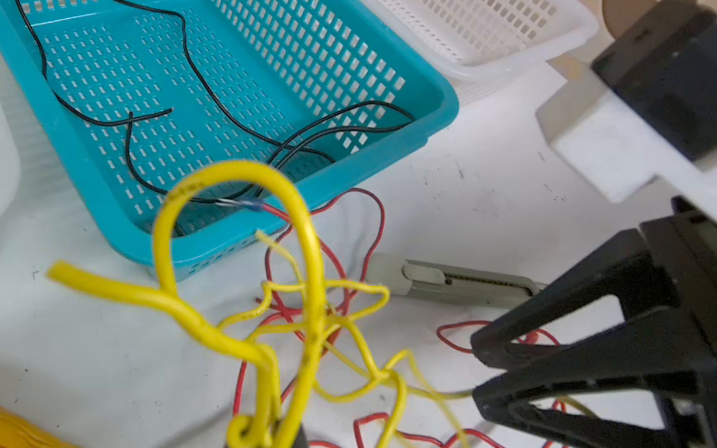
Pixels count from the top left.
1. camera distance: the surface at (x=146, y=156) less than the surface at (x=479, y=278)?
Yes
2. What's the depth of the surface at (x=568, y=443) in this frame, in centimetres?
19.0 cm
3. Ranking the surface at (x=17, y=56) and the surface at (x=343, y=237) by distance from the camera, which comes out farther?
The surface at (x=343, y=237)
4. Which is farther away in this picture, the surface at (x=71, y=404) or the surface at (x=152, y=122)?
The surface at (x=152, y=122)
5. Between the surface at (x=152, y=122) and the surface at (x=568, y=443), how far is it, in centimetres?
33.2 cm
6. Tell me the distance between the surface at (x=71, y=404) and the surface at (x=479, y=278). [centimetres]
29.9 cm
7. In three-dimensional space, how far apart are the surface at (x=146, y=156) and the surface at (x=17, y=56), in centimetres?
12.7 cm
